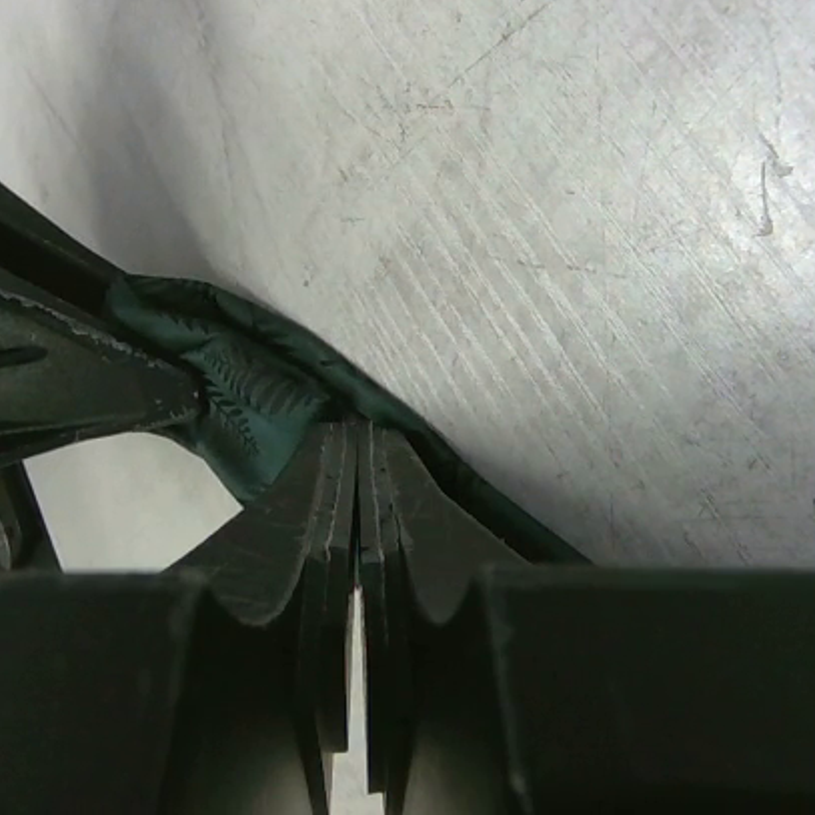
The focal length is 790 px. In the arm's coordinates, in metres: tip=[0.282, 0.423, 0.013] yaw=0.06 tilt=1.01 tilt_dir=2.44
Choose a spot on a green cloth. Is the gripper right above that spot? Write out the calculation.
Green cloth: at (273, 379)
Where the gripper would land: (369, 423)
Gap right in the image ≈ -0.024 m
Gap up in the image ≈ 0.004 m
Image right, in the arm's axes = (cos(yaw), sin(yaw)) = (cos(0.06), sin(0.06)) = (0.998, 0.060)
Image up, in the arm's axes = (-sin(yaw), cos(yaw)) = (-0.060, 0.998)
Move = gap right × image right + gap up × image up = -0.024 × (0.998, 0.060) + 0.004 × (-0.060, 0.998) = (-0.024, 0.003) m
New position = tip + move = (0.282, 0.423) + (-0.024, 0.003) = (0.258, 0.426) m
Distance to move = √((-0.024)² + 0.003²) = 0.024 m
Lined up (within 0.02 m)? 0.024 ≥ 0.02, so no
